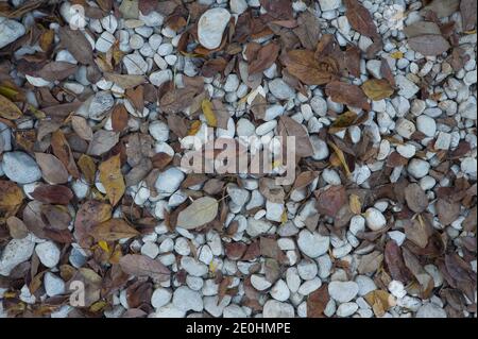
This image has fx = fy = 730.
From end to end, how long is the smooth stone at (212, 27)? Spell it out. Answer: five centimetres
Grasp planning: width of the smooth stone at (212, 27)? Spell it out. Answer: three centimetres
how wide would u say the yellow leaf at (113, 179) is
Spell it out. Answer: three centimetres
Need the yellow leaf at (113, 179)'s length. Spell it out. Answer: six centimetres
